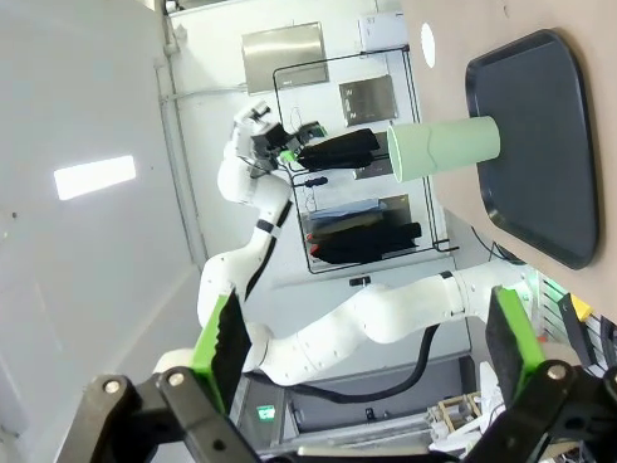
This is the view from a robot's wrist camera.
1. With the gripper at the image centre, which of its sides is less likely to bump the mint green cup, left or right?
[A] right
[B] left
B
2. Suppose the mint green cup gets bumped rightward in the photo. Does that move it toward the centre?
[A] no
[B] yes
A
